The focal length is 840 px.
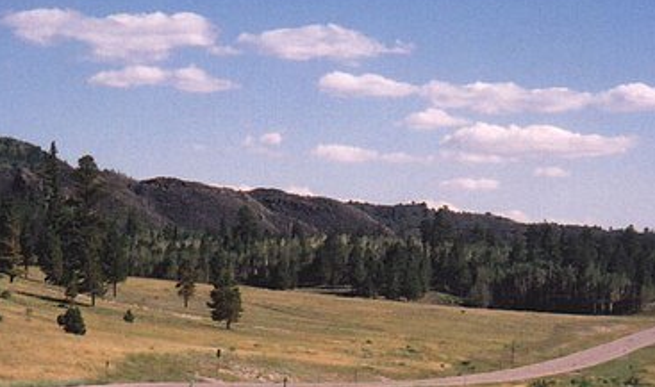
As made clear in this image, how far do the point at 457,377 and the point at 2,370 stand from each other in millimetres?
40243

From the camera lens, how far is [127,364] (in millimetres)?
54085

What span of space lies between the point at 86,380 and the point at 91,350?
46.6ft

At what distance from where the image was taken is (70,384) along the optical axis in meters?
40.4

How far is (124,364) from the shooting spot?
53866 millimetres

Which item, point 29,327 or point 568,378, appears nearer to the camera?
point 29,327

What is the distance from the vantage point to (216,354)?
64182 mm

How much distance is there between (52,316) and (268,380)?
26.9m

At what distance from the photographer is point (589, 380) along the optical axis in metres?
75.5

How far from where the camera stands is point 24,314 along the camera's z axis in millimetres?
71955

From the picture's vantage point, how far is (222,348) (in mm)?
71049

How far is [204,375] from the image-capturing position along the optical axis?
184ft

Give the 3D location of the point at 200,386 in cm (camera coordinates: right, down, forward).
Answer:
(-723, 1101, 4804)

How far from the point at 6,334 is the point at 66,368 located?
11.5 meters

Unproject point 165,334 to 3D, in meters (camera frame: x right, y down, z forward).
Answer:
(-14.99, 13.03, 77.72)

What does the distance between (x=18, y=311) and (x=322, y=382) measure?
30.2m

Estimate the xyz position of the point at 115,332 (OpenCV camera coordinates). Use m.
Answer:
(-18.28, 12.00, 72.47)

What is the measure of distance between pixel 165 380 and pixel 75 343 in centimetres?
1092

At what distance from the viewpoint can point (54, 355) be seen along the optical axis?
52.5 metres
